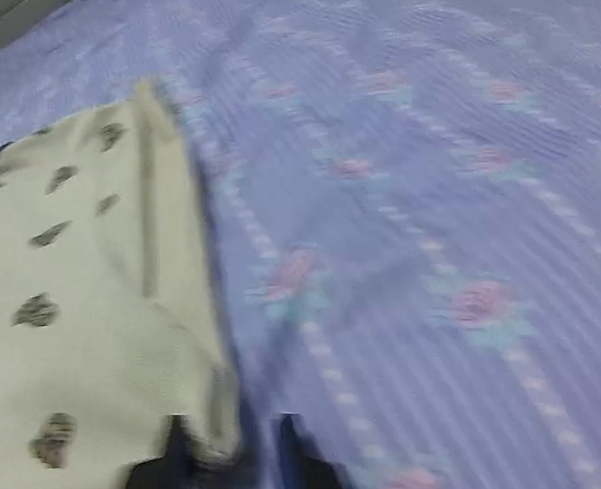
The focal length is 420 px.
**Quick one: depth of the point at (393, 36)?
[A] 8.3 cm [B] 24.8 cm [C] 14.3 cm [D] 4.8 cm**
[B]

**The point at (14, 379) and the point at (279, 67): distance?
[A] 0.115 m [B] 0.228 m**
[B]

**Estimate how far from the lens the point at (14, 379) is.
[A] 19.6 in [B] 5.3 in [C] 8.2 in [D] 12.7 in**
[B]

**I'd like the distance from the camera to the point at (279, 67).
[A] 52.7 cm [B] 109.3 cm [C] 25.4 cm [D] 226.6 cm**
[C]

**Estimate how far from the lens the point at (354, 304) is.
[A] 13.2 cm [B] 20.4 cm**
[A]

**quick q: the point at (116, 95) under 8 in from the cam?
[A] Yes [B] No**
[B]

